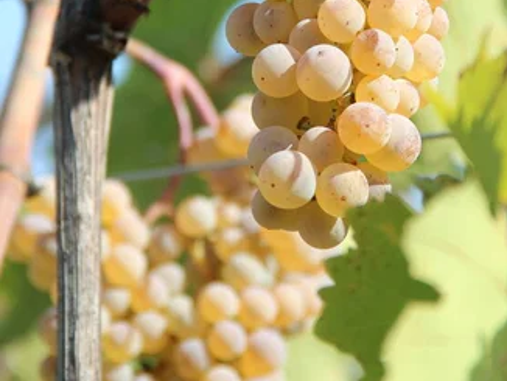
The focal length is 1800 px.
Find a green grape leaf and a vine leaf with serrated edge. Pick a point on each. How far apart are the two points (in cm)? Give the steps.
Green grape leaf: at (369, 293), depth ≈ 55.8 cm
Vine leaf with serrated edge: at (500, 118), depth ≈ 53.2 cm
Offset across the image ≈ 6.7 cm
Depth offset = 55.8 - 53.2 = 2.6 cm
Distance = √(offset across the image² + depth offset²) = √(6.7² + 2.6²) = 7.2 cm
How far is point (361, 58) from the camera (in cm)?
49.6
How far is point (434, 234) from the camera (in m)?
0.50
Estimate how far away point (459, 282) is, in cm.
50.8
